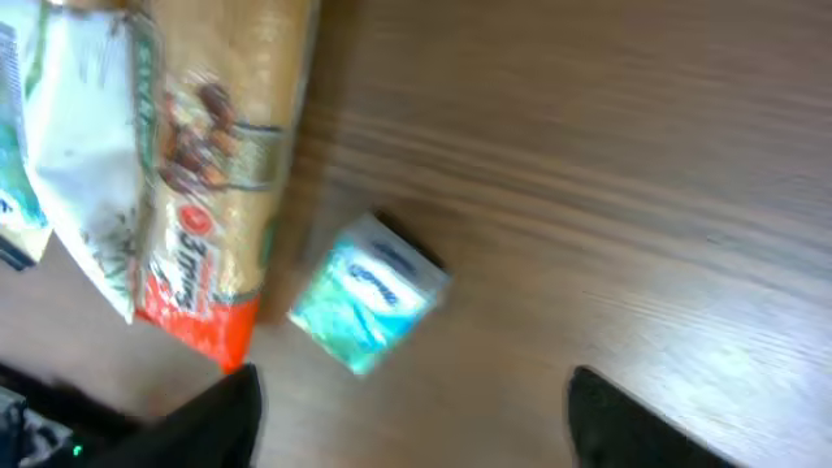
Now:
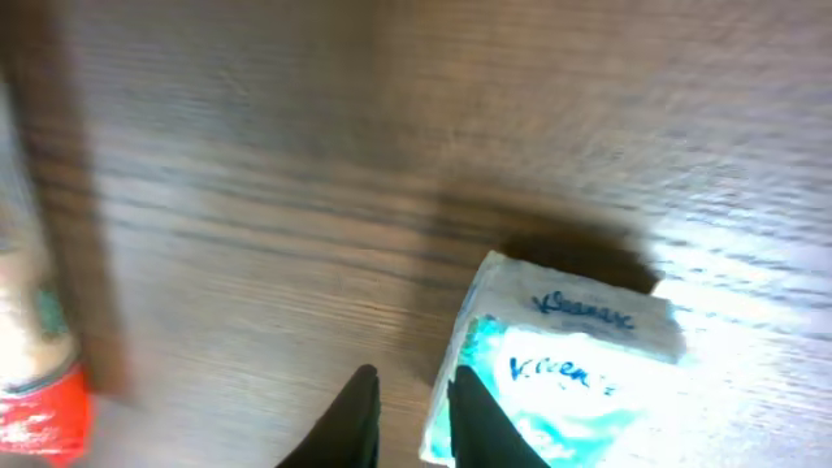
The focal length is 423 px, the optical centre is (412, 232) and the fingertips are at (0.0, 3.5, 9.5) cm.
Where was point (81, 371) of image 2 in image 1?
[259, 300]
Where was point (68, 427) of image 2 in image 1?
[233, 347]
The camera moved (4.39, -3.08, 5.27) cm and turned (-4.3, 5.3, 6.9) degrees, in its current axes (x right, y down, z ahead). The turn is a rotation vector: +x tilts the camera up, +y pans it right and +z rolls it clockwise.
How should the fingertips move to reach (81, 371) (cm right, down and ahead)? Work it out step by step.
Match in image 1: (259, 300)
Lens distortion: small
Without the rotation = (259, 300) rotated by (4.3, -5.3, -6.9) degrees = (223, 290)
Disparity in x = 223 − 81 = 142 px
Pixels from centre = 223 − 412 = -189 px
Depth = (focal length × move right − pixels from centre × move ahead) / disparity = (423 × 4.39 − (-189) × 5.27) / 142 = (1856.97 − (-996.03)) / 142 = 2853 / 142 = 20.1 cm
Right of the camera ≈ -15.9 cm
Down from the camera ≈ 6.7 cm
Offset = (right, down, depth) − fingertips = (-15.9, 6.7, 20.1) − (0.0, 3.5, 9.5) = (-15.9, 3.2, 10.6) cm
Between the fingers? no
